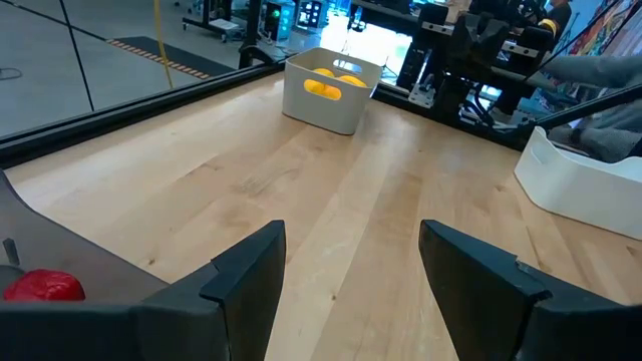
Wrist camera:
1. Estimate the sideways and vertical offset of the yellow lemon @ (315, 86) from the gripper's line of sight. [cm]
left by 2.4 and up by 2.7
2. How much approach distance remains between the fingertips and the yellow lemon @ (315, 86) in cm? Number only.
41.0
